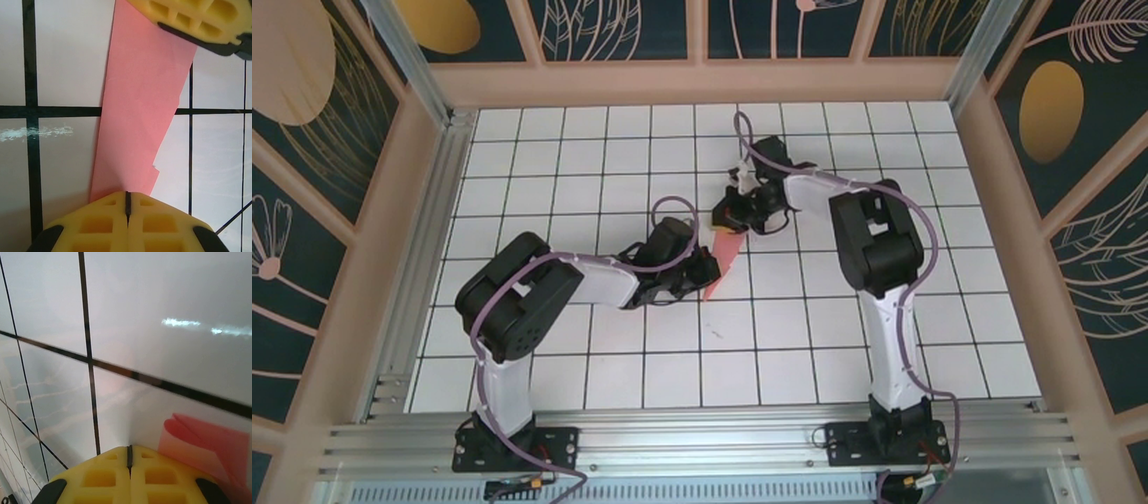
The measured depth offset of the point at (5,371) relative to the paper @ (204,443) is 6 inches.
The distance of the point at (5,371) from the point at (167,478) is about 8 inches.
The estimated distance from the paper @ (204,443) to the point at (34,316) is 5 inches.
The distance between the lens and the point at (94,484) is 3 inches.
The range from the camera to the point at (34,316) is 5 inches.
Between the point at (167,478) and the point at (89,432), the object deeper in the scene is the point at (89,432).
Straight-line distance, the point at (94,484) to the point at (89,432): 2 inches.
